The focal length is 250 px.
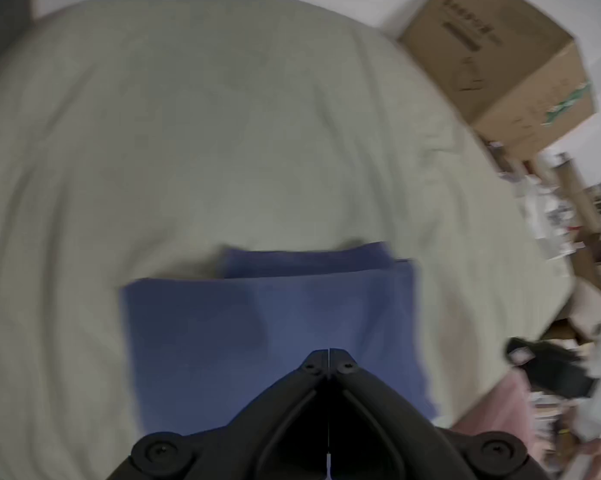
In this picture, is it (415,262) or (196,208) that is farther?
(415,262)

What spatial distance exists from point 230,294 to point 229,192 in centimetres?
9.6

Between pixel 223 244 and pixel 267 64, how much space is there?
30.9cm

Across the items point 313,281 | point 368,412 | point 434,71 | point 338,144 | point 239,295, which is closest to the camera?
point 368,412

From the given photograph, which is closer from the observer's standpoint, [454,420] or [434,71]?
[454,420]

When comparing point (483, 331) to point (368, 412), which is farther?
point (483, 331)

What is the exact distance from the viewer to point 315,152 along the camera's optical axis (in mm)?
277

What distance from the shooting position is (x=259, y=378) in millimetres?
162

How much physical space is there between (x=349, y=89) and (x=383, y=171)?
0.186m

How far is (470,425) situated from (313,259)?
0.992ft

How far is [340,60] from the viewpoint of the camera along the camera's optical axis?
0.424m

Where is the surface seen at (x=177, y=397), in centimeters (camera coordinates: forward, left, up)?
(13.9, 9.2, -11.0)

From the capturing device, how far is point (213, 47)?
1.000 feet

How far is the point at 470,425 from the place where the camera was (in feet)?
0.666

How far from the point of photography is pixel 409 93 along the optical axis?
0.483 metres

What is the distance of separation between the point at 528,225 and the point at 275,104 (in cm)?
72.8

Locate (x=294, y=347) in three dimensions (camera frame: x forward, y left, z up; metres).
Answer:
(0.177, 0.006, -0.082)

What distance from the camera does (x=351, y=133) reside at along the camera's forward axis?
31.8 centimetres

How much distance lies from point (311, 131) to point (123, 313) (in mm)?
278

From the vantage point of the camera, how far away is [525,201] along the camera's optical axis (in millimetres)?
522

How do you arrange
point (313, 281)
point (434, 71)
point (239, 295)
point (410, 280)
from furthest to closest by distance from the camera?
1. point (434, 71)
2. point (410, 280)
3. point (313, 281)
4. point (239, 295)

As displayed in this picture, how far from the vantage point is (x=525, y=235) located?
46.0 cm

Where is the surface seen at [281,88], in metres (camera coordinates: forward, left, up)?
(0.308, 0.032, 0.215)
